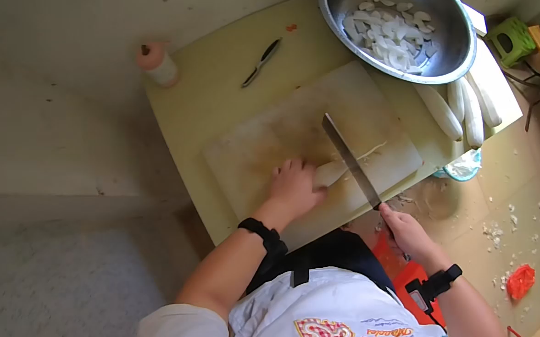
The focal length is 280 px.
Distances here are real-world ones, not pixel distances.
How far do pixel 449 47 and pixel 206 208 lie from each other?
744 millimetres

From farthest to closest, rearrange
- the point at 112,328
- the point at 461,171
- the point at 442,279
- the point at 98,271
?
1. the point at 461,171
2. the point at 98,271
3. the point at 112,328
4. the point at 442,279

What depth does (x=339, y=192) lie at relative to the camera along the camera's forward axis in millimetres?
580

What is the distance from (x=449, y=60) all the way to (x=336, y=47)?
1.006ft

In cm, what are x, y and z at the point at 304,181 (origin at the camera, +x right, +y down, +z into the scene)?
(6.3, 2.4, 52.2)

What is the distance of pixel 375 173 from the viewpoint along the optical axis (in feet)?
1.99

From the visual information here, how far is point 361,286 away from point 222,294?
198 millimetres

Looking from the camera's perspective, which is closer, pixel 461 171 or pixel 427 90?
pixel 427 90

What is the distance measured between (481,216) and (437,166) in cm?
112.5

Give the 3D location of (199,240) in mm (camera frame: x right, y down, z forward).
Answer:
(-308, 304, 1161)

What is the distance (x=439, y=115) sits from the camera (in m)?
0.60

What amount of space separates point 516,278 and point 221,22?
2128 millimetres

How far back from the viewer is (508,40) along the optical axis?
1.24 meters

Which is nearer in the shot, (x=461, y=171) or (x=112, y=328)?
(x=112, y=328)

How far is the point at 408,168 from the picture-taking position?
0.61 m

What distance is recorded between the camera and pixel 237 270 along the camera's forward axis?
38.6cm

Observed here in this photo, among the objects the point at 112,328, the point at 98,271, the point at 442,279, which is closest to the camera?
the point at 442,279

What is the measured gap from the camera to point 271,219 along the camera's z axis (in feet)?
1.56

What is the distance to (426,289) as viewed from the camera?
394 millimetres

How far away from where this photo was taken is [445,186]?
1.34m

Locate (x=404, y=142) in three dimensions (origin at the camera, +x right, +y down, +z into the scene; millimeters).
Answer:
(314, -67, 609)

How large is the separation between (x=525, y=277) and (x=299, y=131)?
1912 millimetres

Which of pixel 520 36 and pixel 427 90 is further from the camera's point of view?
pixel 520 36
